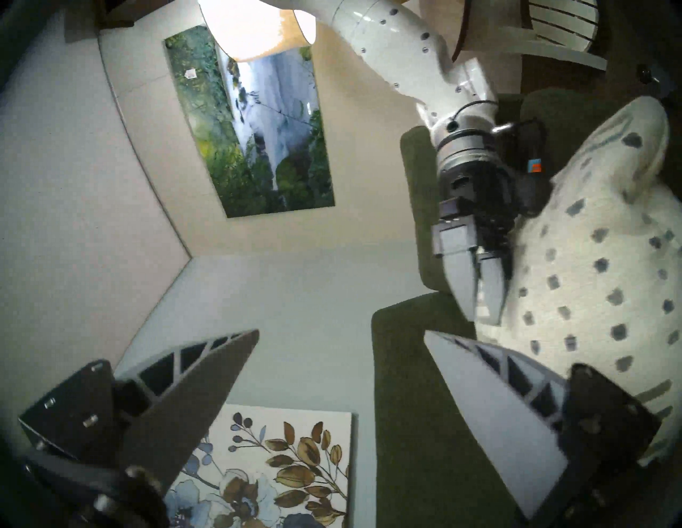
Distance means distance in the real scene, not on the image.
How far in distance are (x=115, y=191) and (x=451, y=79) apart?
1963 millimetres

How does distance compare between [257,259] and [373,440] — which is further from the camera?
[257,259]

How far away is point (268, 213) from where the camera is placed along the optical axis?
1815mm

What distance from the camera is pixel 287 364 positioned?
1.227 m

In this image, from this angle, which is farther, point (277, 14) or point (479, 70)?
point (277, 14)

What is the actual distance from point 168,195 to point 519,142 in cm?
211.3

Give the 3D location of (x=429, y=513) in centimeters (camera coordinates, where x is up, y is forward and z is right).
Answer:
(-52.1, 44.5, 18.7)

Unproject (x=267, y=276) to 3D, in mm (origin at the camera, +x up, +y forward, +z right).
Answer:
(-78, 1793, -507)

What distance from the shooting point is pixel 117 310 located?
140.6cm

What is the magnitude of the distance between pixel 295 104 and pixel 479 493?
1.741 metres

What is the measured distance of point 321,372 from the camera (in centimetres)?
117.7

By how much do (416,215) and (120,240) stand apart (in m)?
1.779

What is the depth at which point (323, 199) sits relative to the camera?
172.9 cm

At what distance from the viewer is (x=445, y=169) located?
29.0cm

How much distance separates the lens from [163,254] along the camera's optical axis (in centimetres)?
183.5

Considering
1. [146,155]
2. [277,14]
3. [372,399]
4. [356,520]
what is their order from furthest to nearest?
[146,155] > [372,399] > [356,520] > [277,14]

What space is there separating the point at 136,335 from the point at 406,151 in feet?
6.153

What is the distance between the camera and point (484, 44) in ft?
2.075

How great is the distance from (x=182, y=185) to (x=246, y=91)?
0.828 metres

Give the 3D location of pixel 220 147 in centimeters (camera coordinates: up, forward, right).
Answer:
(73.9, 153.3, -75.1)

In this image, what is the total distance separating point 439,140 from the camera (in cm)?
30.8

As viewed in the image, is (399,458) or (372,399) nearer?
(399,458)

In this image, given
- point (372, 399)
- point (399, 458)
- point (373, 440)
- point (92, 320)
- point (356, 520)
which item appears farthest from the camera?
point (92, 320)
